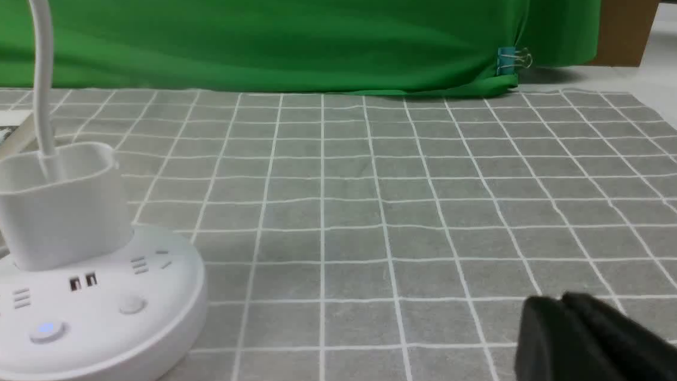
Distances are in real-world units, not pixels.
**Question:** I'd like to know the distance between point <137, 245> and point <219, 87>. Reply in plain English.
**Answer:** The direct distance between point <137, 245> and point <219, 87> works out to 33.6 centimeters.

**Question:** Range to point <561, 114>? Reply in plain English.
**Answer:** Along the camera's viewing axis, point <561, 114> is 59.6 centimeters out.

**Question:** how far away is point <327, 254> from point <561, 114>
Reply in plain English.
**Answer:** A straight line from point <561, 114> to point <327, 254> would be 35.5 centimeters long.

